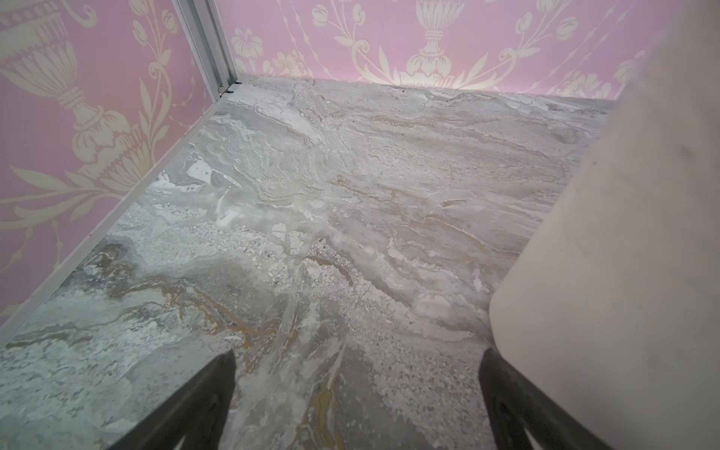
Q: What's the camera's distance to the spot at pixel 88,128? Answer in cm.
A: 24.4 cm.
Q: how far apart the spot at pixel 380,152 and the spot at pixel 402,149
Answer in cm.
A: 2.5 cm.
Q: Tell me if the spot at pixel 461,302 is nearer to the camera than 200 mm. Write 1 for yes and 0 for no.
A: 1
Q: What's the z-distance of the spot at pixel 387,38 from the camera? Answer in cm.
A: 35.6 cm.
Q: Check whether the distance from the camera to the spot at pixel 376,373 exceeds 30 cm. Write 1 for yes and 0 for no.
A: 0
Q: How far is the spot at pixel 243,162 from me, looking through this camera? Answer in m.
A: 0.251 m.
